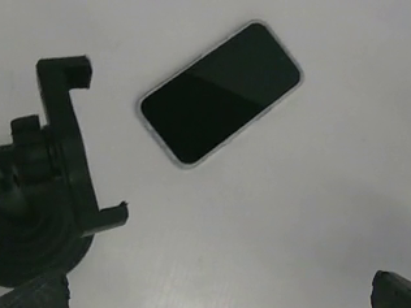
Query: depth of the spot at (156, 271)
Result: It's about 41.2cm away.
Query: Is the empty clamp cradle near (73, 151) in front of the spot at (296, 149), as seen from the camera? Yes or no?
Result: Yes
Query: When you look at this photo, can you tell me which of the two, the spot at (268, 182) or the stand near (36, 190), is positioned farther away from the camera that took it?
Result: The spot at (268, 182) is the more distant one.
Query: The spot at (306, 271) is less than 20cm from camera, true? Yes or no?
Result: No
